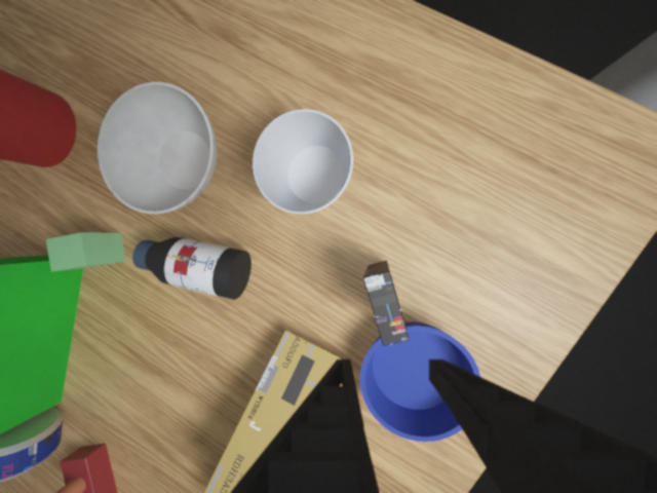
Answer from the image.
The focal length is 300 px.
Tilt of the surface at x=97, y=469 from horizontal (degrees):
90 deg
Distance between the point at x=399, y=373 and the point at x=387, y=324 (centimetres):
11.1 cm
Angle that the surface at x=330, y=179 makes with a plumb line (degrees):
90 deg
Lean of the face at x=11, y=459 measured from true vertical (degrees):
32 deg
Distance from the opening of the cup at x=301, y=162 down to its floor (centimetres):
5.2 cm
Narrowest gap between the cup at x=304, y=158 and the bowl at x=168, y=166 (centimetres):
4.4 cm
